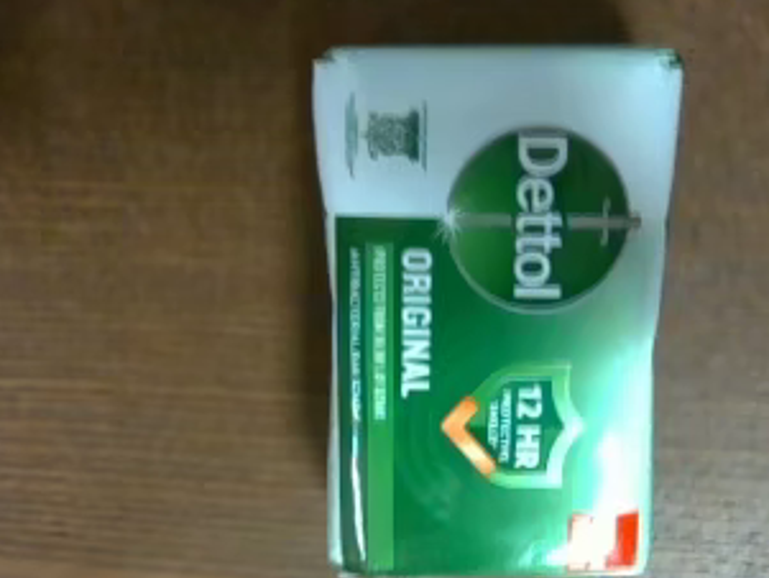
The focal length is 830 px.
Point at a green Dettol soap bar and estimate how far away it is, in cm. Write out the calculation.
Pixel: (496, 149)
Edges: (498, 49), (498, 576)
Size in pixels = 576 - 49 = 527 px
True size: about 8.6 cm
Distance = focal length * true size / size in pixels = 830 * 8.6 / 527 = 13.5 cm
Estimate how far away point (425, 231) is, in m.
0.129
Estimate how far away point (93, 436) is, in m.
0.168
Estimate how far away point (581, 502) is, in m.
0.140
